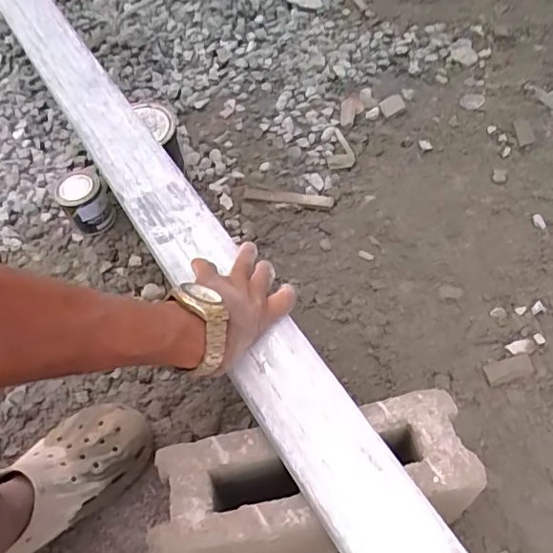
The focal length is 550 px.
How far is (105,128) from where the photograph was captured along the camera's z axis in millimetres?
737

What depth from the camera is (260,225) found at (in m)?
0.907

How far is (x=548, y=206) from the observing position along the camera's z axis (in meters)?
0.861

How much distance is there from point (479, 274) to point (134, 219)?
508 mm

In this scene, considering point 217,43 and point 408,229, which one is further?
point 217,43

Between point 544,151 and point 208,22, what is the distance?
2.387ft

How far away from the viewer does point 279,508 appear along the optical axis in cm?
48.2

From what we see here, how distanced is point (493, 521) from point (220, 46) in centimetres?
98.7

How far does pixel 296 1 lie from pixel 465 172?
2.098 ft

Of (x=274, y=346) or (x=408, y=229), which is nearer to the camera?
(x=274, y=346)

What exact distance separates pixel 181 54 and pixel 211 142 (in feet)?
0.855

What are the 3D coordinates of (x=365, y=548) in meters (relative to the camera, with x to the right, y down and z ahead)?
(0.068, 0.206, 0.420)

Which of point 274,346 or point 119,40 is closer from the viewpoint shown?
point 274,346

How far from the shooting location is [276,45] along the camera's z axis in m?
1.180

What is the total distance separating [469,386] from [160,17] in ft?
3.272

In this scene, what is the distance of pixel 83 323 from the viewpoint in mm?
363

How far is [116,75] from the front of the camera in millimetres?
1160

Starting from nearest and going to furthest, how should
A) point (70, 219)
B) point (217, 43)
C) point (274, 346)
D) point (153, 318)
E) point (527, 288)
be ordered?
1. point (153, 318)
2. point (274, 346)
3. point (527, 288)
4. point (70, 219)
5. point (217, 43)

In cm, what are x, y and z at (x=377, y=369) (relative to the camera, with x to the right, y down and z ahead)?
(13.7, 12.7, 75.5)

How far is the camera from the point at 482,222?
35.04 inches

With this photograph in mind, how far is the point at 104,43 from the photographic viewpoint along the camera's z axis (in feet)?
3.887

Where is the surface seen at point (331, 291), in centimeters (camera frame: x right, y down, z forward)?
(8.3, 2.2, 83.8)

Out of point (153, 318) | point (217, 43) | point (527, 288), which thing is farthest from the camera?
point (217, 43)
